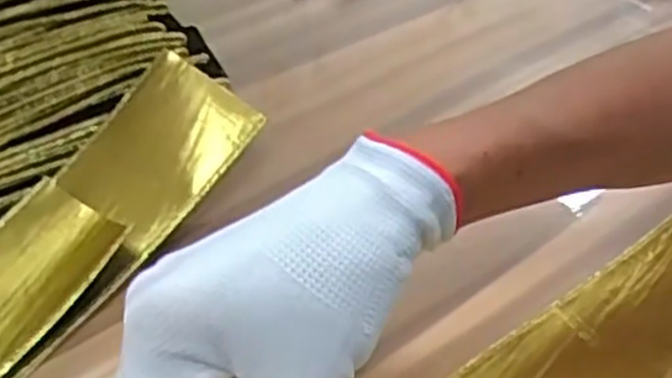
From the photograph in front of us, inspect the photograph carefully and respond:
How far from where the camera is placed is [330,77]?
50.0 cm

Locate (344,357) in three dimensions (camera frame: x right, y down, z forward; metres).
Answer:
(0.003, 0.053, 0.258)

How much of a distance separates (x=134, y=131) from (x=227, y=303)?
177 millimetres

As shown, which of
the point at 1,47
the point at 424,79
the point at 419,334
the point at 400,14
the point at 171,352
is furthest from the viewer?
the point at 400,14

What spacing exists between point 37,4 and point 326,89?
0.152 metres

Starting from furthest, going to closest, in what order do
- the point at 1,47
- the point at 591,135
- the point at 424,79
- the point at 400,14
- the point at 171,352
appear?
1. the point at 400,14
2. the point at 424,79
3. the point at 1,47
4. the point at 591,135
5. the point at 171,352

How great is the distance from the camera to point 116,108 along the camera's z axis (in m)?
0.431

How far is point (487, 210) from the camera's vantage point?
0.973 feet

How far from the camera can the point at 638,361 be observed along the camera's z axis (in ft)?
1.071

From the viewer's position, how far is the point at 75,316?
1.189ft

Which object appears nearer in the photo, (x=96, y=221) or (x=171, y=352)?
(x=171, y=352)

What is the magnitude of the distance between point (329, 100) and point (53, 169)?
150mm

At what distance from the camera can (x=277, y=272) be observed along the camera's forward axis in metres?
0.257

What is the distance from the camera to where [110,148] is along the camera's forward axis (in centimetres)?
40.4

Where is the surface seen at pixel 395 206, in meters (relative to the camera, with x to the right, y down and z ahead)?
(0.020, 0.006, 0.265)

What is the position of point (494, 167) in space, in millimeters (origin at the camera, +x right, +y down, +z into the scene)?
(56, -8, 283)

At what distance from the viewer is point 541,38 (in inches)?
20.99

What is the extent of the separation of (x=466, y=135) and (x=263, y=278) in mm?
86

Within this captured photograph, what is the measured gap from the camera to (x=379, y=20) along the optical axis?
0.565 metres

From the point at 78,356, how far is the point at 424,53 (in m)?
0.267

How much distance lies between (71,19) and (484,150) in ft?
0.809

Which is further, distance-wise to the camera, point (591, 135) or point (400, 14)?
point (400, 14)

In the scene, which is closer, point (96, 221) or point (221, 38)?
point (96, 221)
